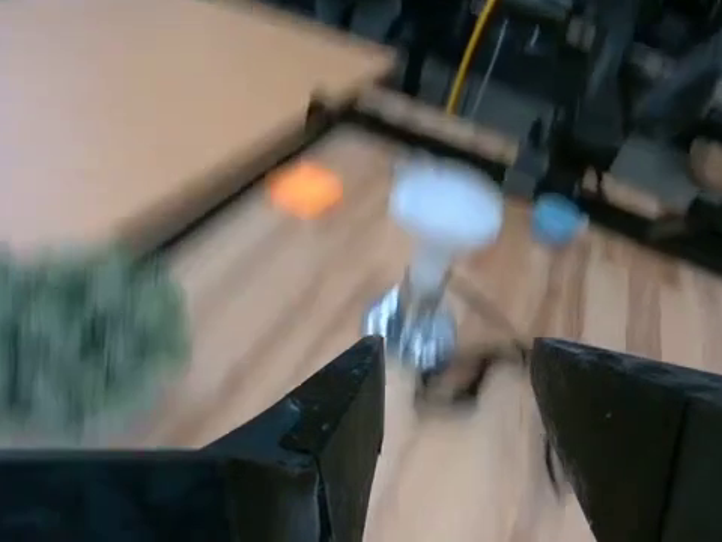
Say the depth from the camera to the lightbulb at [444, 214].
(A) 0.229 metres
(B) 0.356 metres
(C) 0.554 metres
(B) 0.356 metres
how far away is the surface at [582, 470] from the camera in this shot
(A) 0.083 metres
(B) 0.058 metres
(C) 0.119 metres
(A) 0.083 metres
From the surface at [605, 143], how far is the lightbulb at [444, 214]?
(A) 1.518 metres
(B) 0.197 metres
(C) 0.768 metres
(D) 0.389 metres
(D) 0.389 metres
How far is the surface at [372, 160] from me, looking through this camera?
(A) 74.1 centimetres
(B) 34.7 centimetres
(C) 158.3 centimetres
(A) 74.1 centimetres
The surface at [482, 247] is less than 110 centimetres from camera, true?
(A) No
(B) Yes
(B) Yes
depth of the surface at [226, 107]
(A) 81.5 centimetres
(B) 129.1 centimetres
(A) 81.5 centimetres
